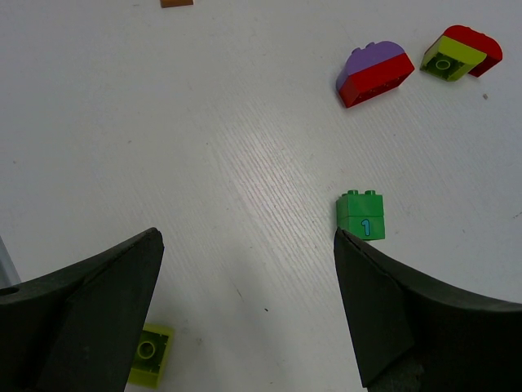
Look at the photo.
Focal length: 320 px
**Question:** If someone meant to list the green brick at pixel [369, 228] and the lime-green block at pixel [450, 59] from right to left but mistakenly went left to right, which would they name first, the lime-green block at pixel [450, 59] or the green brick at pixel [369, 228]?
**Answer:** the green brick

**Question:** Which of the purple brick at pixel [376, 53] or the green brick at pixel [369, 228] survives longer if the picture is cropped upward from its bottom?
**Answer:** the purple brick

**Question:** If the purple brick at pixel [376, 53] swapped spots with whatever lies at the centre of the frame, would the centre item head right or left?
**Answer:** right

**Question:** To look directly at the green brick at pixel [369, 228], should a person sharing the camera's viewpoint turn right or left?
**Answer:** right

